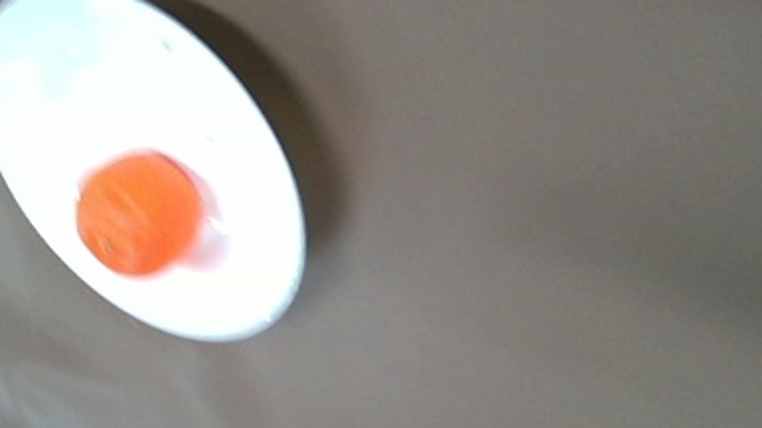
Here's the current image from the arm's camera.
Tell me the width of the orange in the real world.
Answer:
Probably around 6.8 cm.
